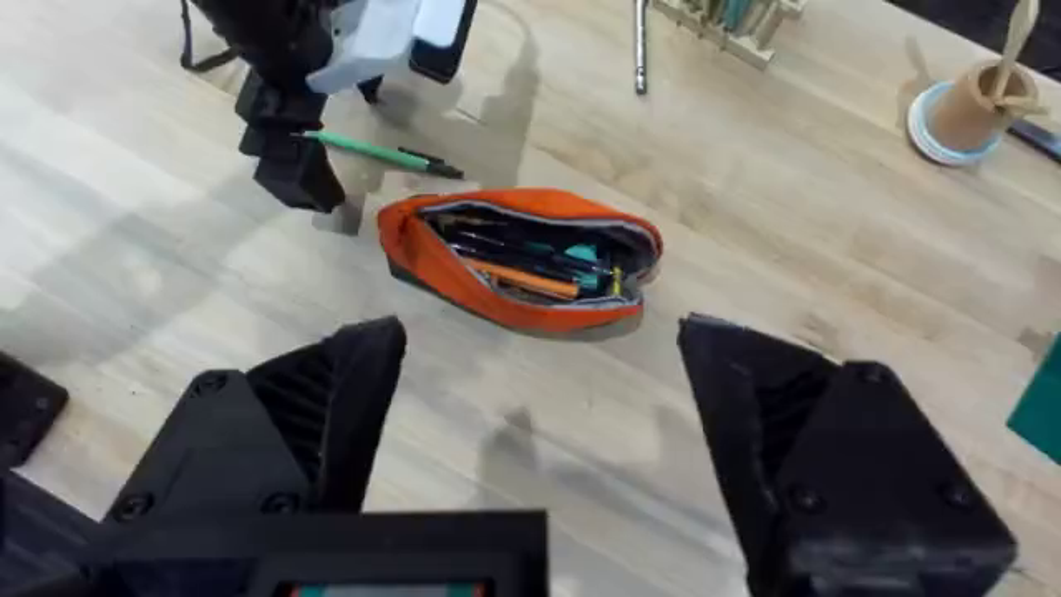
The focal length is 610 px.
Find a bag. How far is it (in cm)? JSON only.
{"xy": [539, 257], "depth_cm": 50.5}
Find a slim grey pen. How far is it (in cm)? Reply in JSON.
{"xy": [639, 75], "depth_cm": 57.4}
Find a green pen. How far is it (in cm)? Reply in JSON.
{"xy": [418, 163], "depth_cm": 54.5}
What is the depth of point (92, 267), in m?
0.523
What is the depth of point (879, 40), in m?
0.600
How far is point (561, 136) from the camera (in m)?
0.565
